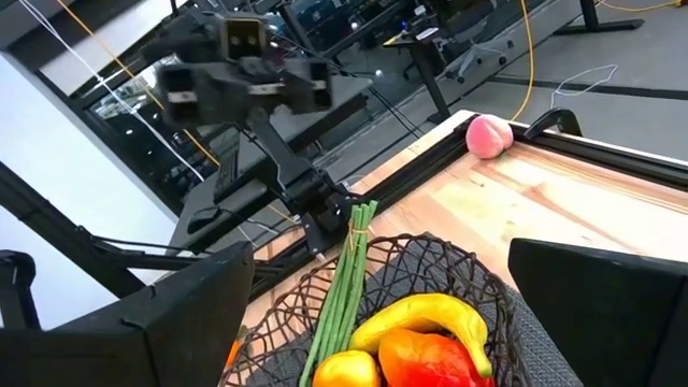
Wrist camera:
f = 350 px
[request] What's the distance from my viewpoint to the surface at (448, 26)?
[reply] 219.8cm
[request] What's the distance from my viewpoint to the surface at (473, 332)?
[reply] 31.4cm
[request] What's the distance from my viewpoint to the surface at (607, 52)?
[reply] 244.1cm
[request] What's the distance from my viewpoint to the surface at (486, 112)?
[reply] 271.7cm
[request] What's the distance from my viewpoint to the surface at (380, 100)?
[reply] 371.5cm
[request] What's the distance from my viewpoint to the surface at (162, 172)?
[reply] 346.1cm
